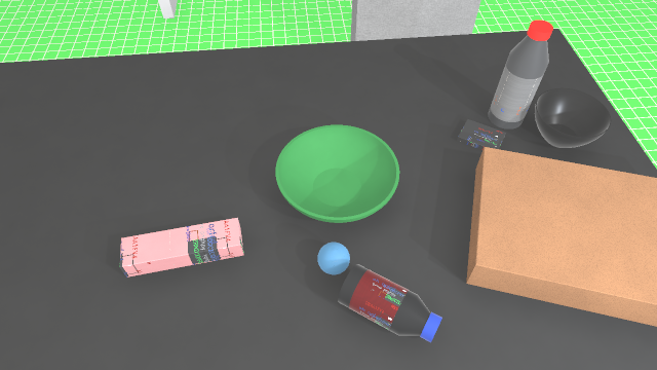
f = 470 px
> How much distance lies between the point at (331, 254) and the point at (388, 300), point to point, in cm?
9.0 centimeters
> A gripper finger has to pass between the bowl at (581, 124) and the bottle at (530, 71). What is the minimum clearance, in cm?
0.6 centimeters
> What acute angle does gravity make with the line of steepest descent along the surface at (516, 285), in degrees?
0°
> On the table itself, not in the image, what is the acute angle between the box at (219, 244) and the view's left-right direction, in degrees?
12°
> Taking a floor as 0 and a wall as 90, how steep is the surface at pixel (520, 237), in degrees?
0°
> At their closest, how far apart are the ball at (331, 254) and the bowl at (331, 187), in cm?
2.6 centimeters
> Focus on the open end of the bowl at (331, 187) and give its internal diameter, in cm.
16.0 centimeters
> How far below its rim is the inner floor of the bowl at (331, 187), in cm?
4.0 centimeters
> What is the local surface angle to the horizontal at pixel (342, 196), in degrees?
0°
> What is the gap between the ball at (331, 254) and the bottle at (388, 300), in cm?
1.3 centimeters
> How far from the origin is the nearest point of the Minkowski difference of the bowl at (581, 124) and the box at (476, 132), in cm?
4.4 centimeters
